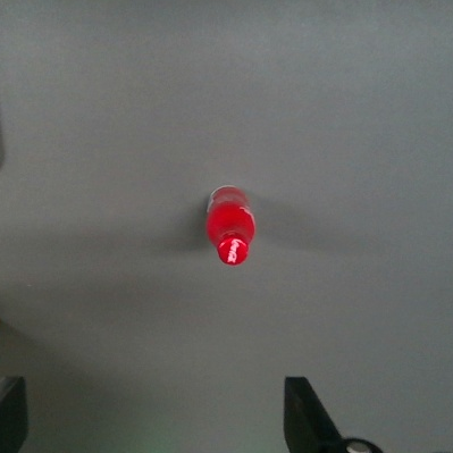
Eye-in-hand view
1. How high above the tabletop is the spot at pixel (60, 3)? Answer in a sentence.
It's 0.0 inches up.
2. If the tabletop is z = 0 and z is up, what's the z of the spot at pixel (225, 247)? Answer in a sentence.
It's 7.4 inches up.
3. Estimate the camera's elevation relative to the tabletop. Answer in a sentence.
It's 22.3 inches up.
